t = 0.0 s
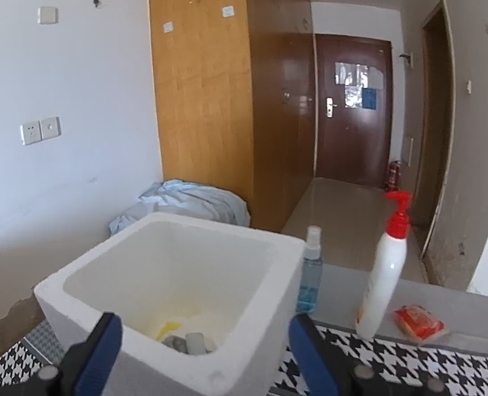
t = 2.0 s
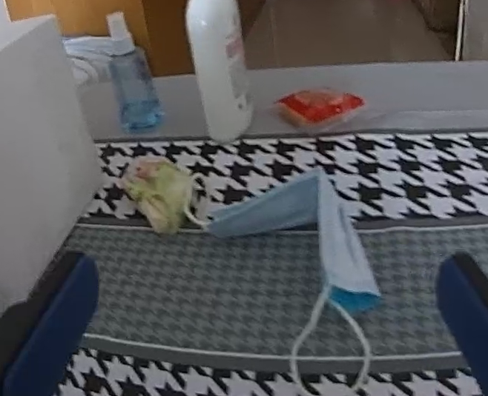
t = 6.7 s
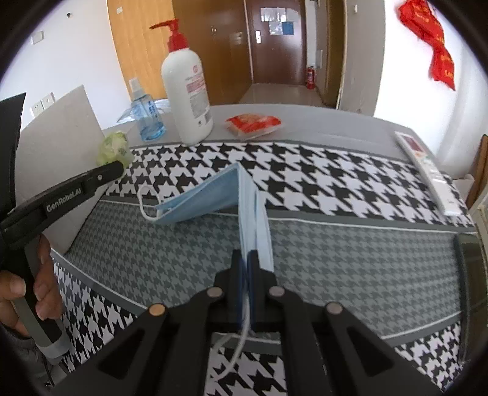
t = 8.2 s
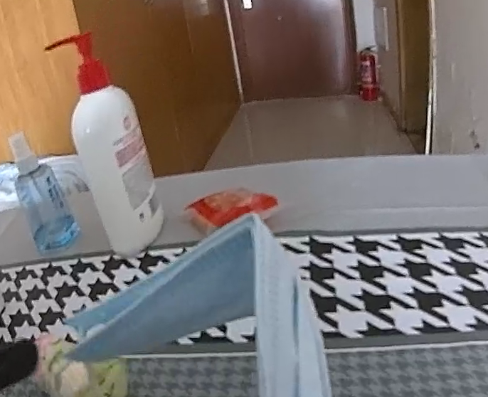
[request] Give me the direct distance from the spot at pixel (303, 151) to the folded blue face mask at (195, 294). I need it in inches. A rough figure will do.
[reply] 98 in
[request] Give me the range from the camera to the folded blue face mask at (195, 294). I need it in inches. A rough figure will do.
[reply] 6 in
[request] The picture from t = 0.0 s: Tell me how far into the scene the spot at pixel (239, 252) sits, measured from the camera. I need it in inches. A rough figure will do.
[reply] 10 in
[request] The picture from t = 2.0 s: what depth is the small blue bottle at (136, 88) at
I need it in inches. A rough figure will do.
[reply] 18 in
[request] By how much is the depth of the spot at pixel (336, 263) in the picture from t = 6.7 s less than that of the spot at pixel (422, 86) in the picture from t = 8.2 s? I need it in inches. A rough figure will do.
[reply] 94 in
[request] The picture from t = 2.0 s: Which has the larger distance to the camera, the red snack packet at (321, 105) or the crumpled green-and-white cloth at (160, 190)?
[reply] the red snack packet
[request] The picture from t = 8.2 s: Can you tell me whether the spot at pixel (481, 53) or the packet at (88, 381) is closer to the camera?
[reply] the packet at (88, 381)
